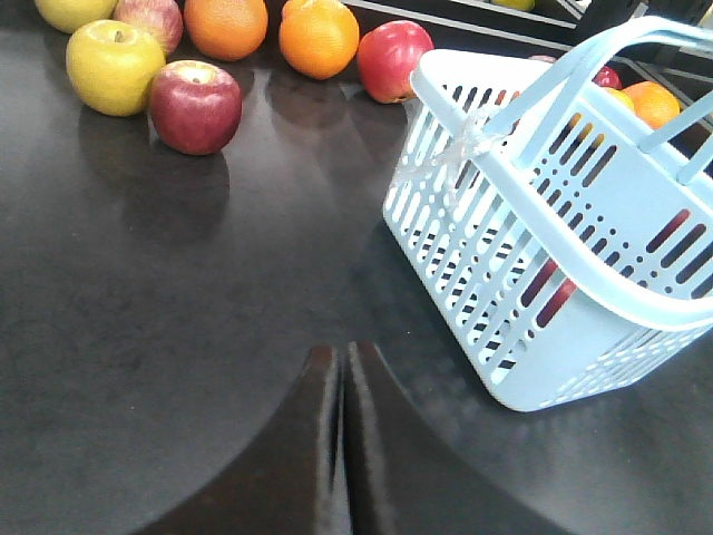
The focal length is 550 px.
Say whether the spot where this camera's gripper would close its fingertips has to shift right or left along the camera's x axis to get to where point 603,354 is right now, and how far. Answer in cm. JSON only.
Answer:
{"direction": "right", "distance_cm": 15.7}

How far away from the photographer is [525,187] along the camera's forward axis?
0.32 m

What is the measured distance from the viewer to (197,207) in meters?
0.46

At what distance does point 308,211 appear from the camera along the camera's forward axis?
500mm

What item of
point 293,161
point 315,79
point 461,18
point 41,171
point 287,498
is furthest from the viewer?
point 461,18

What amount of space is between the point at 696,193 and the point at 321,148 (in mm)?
340

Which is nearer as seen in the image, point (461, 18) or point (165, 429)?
point (165, 429)

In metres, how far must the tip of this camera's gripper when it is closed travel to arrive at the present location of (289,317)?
0.29

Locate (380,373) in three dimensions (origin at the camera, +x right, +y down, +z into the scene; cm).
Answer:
(0.6, 2.3, 9.8)

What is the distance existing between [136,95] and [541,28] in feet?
2.43

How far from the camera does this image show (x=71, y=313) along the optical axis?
35.2cm

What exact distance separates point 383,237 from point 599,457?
0.789 feet

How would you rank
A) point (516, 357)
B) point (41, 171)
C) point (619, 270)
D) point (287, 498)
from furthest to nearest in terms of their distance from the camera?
point (619, 270)
point (41, 171)
point (516, 357)
point (287, 498)

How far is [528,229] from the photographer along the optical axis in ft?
1.05

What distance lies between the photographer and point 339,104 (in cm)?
66.7

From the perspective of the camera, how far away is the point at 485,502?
0.208 feet

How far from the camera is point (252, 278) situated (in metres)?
0.42

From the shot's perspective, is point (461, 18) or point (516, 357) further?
point (461, 18)

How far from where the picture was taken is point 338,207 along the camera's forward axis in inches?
20.40

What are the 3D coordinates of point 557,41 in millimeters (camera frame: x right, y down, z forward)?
(375, -353, 978)

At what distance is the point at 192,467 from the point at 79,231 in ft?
0.65

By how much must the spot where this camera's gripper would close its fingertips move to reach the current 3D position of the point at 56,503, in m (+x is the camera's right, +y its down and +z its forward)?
(-0.142, 0.098, 0.152)

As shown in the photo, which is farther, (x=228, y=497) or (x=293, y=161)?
(x=293, y=161)

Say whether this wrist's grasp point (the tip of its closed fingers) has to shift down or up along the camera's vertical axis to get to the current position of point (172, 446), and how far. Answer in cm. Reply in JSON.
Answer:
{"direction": "down", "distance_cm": 8.4}

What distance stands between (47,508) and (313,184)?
0.34m

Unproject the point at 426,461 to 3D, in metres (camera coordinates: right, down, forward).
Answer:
(0.011, 0.029, 0.073)

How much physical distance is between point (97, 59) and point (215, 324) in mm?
259
